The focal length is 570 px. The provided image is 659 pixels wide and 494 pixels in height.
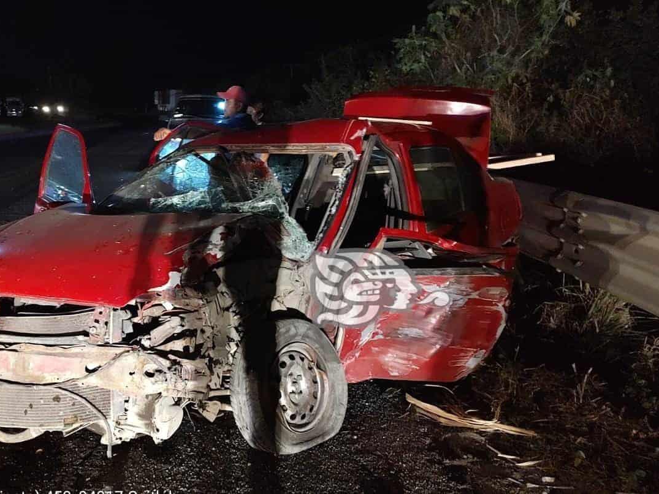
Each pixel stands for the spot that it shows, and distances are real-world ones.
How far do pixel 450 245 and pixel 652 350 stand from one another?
1.87 metres

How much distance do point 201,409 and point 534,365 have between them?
243 centimetres

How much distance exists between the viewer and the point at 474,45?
31.2 feet

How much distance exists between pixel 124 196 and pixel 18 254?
50.8 inches

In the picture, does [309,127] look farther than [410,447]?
Yes

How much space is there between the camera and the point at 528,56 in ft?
27.8

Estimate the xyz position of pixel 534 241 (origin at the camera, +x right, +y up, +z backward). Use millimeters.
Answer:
(1753, 50, -4947)

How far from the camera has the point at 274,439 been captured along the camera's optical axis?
9.57 feet

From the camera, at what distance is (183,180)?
3.98 metres

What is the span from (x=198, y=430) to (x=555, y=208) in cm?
322

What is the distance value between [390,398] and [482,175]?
1699mm

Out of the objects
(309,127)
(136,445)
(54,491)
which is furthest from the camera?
(309,127)

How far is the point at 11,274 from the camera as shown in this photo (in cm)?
261

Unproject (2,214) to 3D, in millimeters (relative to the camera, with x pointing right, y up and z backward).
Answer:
(-4418, 435, -7576)

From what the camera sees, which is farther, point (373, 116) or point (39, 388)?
point (373, 116)

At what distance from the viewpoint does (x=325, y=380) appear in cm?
304

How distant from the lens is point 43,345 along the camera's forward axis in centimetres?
263

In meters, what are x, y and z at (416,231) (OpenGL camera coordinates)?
(0.48, 0.08, -3.20)

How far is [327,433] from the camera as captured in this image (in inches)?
119

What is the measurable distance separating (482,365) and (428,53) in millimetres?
7668

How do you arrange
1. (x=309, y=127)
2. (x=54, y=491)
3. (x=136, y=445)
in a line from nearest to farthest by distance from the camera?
(x=54, y=491) < (x=136, y=445) < (x=309, y=127)

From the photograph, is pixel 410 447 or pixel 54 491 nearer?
pixel 54 491

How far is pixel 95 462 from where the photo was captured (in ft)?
9.21
